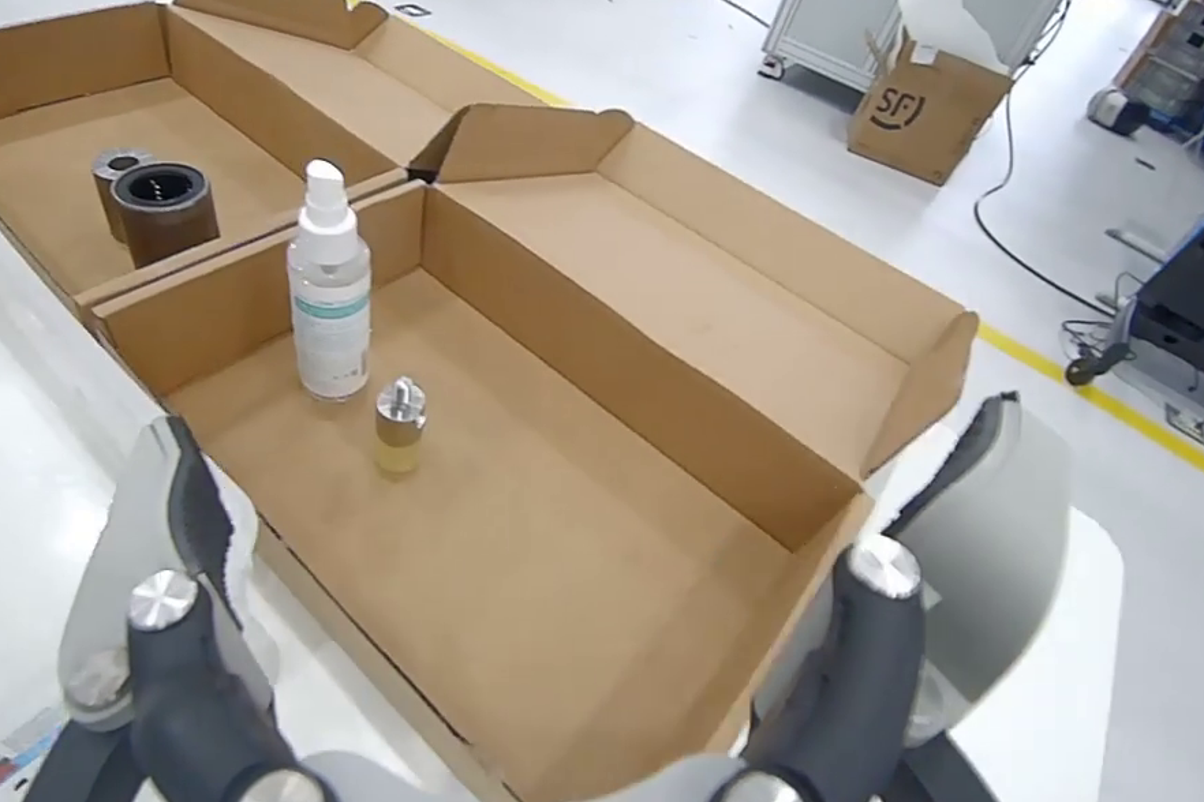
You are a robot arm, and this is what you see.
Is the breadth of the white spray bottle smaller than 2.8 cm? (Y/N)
N.
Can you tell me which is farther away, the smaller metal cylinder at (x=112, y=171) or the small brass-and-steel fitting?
The smaller metal cylinder.
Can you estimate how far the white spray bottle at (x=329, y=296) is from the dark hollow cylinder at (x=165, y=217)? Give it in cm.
12.4 cm.
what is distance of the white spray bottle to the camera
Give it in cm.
31.7 cm.
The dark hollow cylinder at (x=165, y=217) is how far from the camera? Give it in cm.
35.7 cm.
